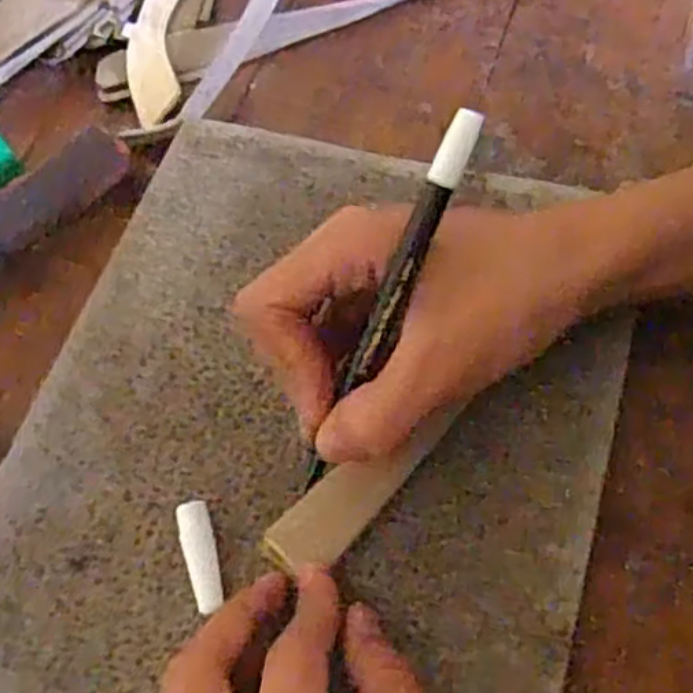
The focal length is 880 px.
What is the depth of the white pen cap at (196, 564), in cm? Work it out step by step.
Opposite edges: (188, 501), (214, 612)
Physical size ~ 3.9 cm
Apparent size = sqrt((214 - 188)**2 + (612 - 501)**2) = 114 px
Depth = focal length * physical size / apparent size = 880 * 3.9 / 114 = 30.1 cm
